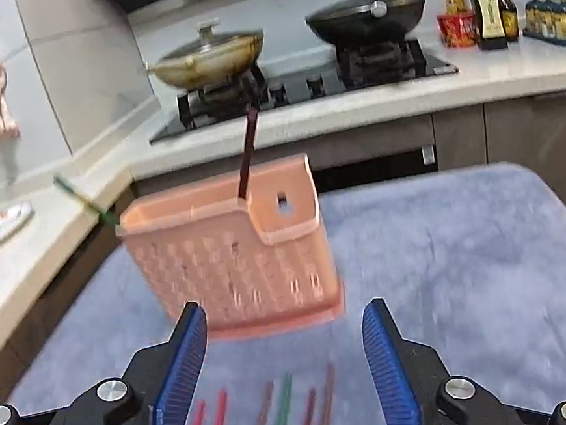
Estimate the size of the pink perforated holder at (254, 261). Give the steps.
Physical span ≈ 15.9 cm
Edge pixels: (208, 179), (251, 335)
Apparent span = √((251 - 208)² + (335 - 179)²) = 162 px
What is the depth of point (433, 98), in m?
0.74
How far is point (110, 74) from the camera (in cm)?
108.1
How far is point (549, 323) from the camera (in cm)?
28.0
